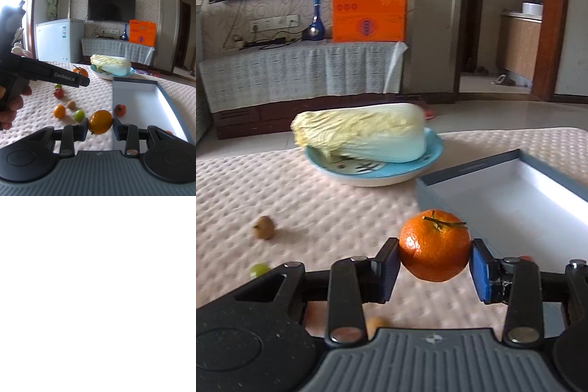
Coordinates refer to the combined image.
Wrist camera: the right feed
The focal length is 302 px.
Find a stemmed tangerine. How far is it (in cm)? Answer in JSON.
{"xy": [435, 246], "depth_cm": 13.3}
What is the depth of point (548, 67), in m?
2.498
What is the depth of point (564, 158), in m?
0.509
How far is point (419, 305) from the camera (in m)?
0.241
